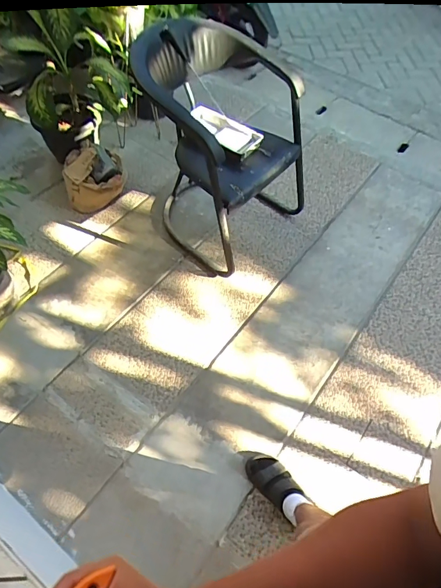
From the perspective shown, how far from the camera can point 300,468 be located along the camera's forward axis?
145.2 cm

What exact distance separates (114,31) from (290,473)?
184.7 cm

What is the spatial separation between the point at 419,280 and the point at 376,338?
0.433 m

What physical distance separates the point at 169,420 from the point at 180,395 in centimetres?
10.9

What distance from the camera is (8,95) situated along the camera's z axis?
7.741 feet

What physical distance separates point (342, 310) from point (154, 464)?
1.014 metres

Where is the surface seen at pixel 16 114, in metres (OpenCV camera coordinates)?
(-1.206, -1.058, 2.463)

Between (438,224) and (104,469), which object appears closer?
(104,469)

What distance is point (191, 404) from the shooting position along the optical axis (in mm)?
1565

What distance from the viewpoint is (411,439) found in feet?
5.022

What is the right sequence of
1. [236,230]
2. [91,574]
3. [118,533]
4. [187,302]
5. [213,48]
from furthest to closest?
1. [236,230]
2. [187,302]
3. [213,48]
4. [118,533]
5. [91,574]

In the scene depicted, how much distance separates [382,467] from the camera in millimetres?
1472

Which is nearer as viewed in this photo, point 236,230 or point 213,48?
point 213,48

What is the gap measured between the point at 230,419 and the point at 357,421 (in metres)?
0.480

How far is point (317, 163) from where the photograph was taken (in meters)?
2.464

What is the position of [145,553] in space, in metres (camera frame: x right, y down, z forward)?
(-0.229, 0.793, 1.274)

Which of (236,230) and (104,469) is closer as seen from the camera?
(104,469)

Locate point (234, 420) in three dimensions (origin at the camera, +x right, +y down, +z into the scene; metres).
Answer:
(0.053, 0.469, 1.542)

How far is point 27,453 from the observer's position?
4.745 ft

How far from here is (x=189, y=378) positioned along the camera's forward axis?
1631 millimetres

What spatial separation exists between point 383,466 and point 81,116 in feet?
6.724

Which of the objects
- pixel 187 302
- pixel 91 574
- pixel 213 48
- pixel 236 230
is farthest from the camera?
pixel 236 230

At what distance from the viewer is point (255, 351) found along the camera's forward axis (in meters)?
1.698
